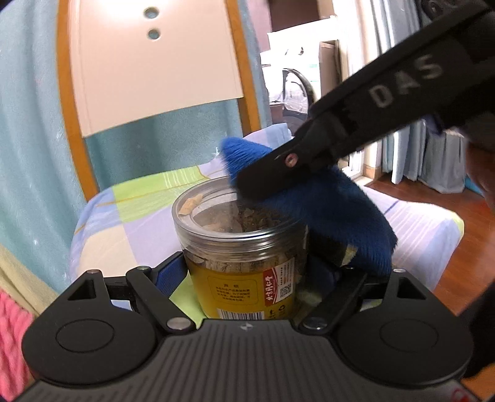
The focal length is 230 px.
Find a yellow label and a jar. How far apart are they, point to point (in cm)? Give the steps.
Yellow label: at (263, 295), depth: about 11.3 cm
Jar: at (244, 253), depth: about 10.3 cm
Offset across the image: about 2.7 cm
Depth offset = 11.3 - 10.3 = 1.0 cm
Straight-line distance = sqrt(offset across the image^2 + depth offset^2) = sqrt(2.7^2 + 1.0^2) = 2.9 cm
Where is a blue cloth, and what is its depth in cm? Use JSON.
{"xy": [329, 203], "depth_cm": 10.5}
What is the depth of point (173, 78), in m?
0.372
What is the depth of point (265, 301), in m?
0.115
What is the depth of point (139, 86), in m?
0.345
